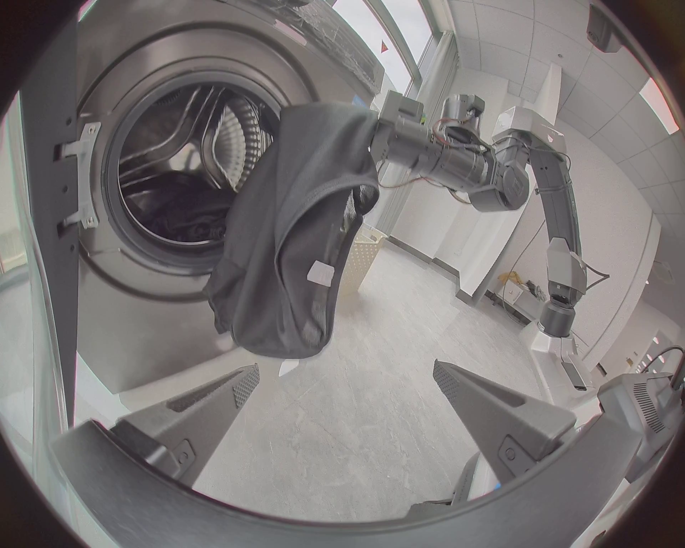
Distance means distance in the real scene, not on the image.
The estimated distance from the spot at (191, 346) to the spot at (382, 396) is 55.9 cm.
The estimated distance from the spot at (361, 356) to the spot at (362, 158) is 63.7 cm.
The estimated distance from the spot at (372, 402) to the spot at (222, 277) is 53.3 cm.
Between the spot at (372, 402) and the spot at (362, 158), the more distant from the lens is the spot at (372, 402).
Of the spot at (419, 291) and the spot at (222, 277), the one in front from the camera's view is the spot at (222, 277).
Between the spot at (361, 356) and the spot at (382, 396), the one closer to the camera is the spot at (382, 396).
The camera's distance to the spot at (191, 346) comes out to 33.3 cm.
